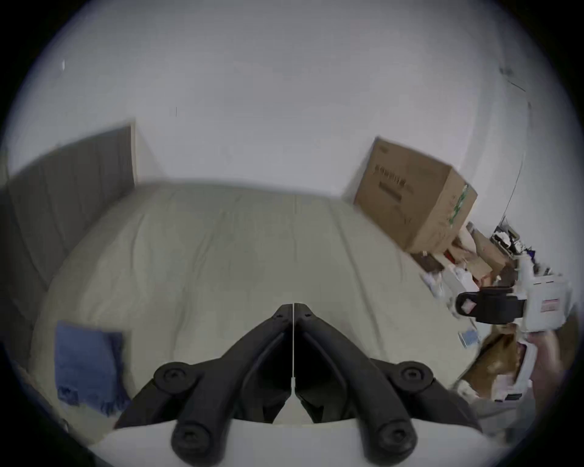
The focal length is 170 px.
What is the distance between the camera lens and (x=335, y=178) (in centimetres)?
111.3

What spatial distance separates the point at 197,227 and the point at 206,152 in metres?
0.524

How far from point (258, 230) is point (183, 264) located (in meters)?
0.295

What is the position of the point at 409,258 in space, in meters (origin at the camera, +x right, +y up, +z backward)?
(0.581, -0.122, -0.727)

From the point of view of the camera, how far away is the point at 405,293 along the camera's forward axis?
0.519 m

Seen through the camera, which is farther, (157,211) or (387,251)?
(387,251)

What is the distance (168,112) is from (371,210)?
1.358m

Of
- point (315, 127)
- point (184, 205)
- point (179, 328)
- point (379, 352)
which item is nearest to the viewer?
point (179, 328)

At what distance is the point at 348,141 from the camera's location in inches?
38.07

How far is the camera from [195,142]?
769 mm

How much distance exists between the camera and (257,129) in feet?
2.696

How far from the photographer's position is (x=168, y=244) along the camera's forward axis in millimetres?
457

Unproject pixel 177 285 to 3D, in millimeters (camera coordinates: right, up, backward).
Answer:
(-288, -127, -361)

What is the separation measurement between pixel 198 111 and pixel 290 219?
2.500 feet

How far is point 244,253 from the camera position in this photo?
515 millimetres

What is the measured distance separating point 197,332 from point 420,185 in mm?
1033

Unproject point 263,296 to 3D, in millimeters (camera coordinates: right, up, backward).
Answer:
(-71, -154, -409)

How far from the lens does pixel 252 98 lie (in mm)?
706

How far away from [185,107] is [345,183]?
112.1 centimetres

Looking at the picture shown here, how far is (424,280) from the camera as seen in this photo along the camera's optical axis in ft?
1.971

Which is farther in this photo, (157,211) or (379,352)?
(157,211)

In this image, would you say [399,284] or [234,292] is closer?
[234,292]

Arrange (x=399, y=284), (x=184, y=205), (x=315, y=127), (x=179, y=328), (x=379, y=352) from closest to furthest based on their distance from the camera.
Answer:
(x=179, y=328)
(x=379, y=352)
(x=399, y=284)
(x=184, y=205)
(x=315, y=127)
